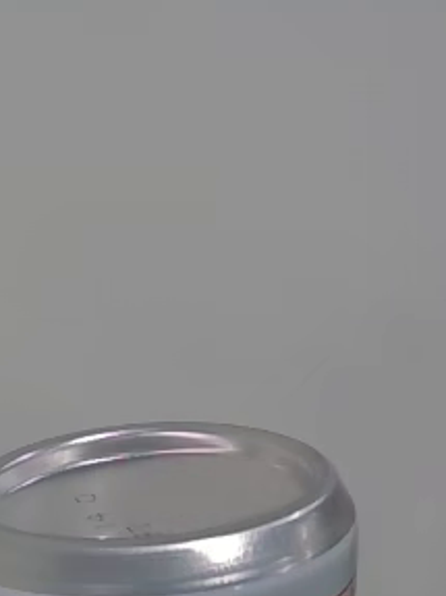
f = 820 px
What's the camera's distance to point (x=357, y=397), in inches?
About 20.0 inches.
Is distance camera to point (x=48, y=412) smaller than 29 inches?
Yes.
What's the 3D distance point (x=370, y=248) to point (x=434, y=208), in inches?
About 2.9 inches.
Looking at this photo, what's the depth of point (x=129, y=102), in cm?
About 35.2 centimeters.
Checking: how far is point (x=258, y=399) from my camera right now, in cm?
About 43.6 centimeters.
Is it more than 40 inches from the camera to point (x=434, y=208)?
No.
